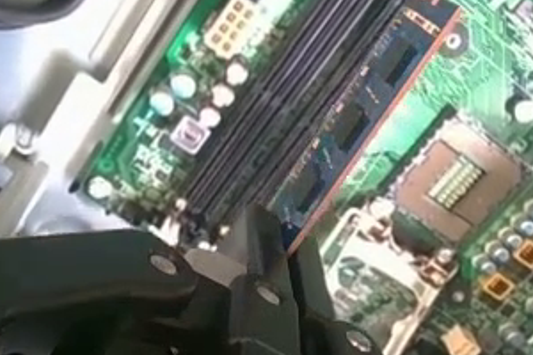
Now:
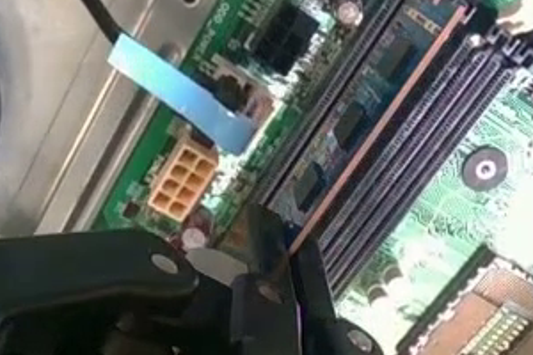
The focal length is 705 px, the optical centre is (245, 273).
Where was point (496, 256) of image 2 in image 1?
[458, 112]
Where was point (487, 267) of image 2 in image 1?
[451, 120]
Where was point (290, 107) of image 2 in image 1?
out of view
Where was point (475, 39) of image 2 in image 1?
out of view
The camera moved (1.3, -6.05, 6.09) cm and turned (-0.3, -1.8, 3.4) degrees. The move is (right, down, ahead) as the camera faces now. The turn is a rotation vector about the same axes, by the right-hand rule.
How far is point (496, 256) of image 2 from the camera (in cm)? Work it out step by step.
Match in image 1: (458, 112)
Lens distortion: small
Corrected for the turn = (458, 112) rotated by (0.3, 1.8, -3.4) degrees = (472, 93)
Disparity in y = 93 - 256 = -163 px
Pixels from centre = 93 - 273 = -180 px
Depth = (focal length * move down - pixels from centre * move ahead) / disparity = (705 * (-6.05) - (-180) * 6.09) / (-163) = (-4265.25 - (-1096.2)) / (-163) = -3169.05 / (-163) = 19.4 cm
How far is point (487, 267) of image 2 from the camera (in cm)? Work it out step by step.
Match in image 1: (451, 120)
Lens distortion: small
Corrected for the turn = (451, 120) rotated by (0.3, 1.8, -3.4) degrees = (466, 102)
Disparity in y = 102 - 267 = -165 px
Pixels from centre = 102 - 273 = -171 px
Depth = (focal length * move down - pixels from centre * move ahead) / disparity = (705 * (-6.05) - (-171) * 6.09) / (-165) = (-4265.25 - (-1041.39)) / (-165) = -3223.86 / (-165) = 19.5 cm
